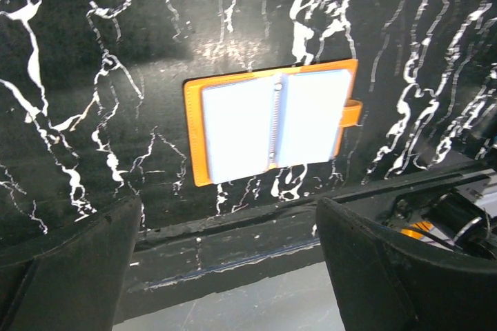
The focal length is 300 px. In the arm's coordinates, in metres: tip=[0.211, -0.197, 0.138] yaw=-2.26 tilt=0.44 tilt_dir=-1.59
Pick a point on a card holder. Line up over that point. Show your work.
Card holder: pixel (268, 116)
Going straight down, the gripper lands at: (176, 110)
Error right in the picture ≈ 0.077 m
Error up in the picture ≈ -0.013 m
Picture right, in the arm's axes = (cos(yaw), sin(yaw)) = (cos(-2.26), sin(-2.26)) = (-0.636, -0.772)
Picture up, in the arm's axes = (-sin(yaw), cos(yaw)) = (0.772, -0.636)
Move = error right * picture right + error up * picture up = 0.077 * (-0.636, -0.772) + (-0.013) * (0.772, -0.636) = (-0.059, -0.051) m
New position = tip + move = (0.211, -0.197) + (-0.059, -0.051) = (0.152, -0.248) m
Distance to move = sqrt((-0.059)^2 + (-0.051)^2) = 0.078 m
Lined up already (within 0.02 m)? 0.078 >= 0.02, so no
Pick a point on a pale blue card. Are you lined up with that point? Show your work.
Pale blue card: pixel (237, 103)
Going straight down, the gripper lands at: (176, 110)
Error right in the picture ≈ 0.049 m
Error up in the picture ≈ 0.002 m
Picture right, in the arm's axes = (cos(yaw), sin(yaw)) = (cos(-2.26), sin(-2.26)) = (-0.636, -0.772)
Picture up, in the arm's axes = (-sin(yaw), cos(yaw)) = (0.772, -0.636)
Move = error right * picture right + error up * picture up = 0.049 * (-0.636, -0.772) + 0.002 * (0.772, -0.636) = (-0.030, -0.039) m
New position = tip + move = (0.211, -0.197) + (-0.030, -0.039) = (0.181, -0.236) m
Distance to move = sqrt((-0.030)^2 + (-0.039)^2) = 0.049 m
Lined up (within 0.02 m)? 0.049 >= 0.02, so no
